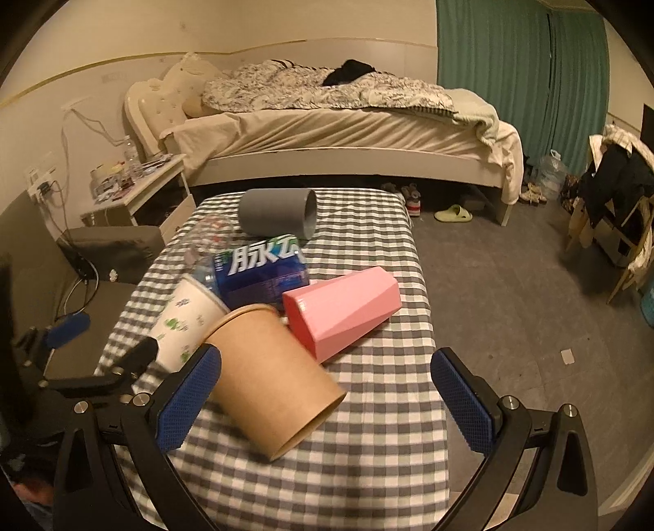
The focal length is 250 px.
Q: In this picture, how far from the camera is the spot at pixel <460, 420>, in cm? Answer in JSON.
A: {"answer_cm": 7.3}
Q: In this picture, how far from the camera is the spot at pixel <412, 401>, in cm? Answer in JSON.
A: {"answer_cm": 19.1}
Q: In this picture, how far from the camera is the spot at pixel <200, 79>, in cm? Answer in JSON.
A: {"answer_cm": 128.7}
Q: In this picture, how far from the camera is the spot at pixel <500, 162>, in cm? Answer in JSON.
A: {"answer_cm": 98.4}
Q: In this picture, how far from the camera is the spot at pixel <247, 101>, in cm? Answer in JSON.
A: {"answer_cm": 109.8}
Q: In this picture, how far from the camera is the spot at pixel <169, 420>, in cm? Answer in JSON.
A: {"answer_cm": 6.0}
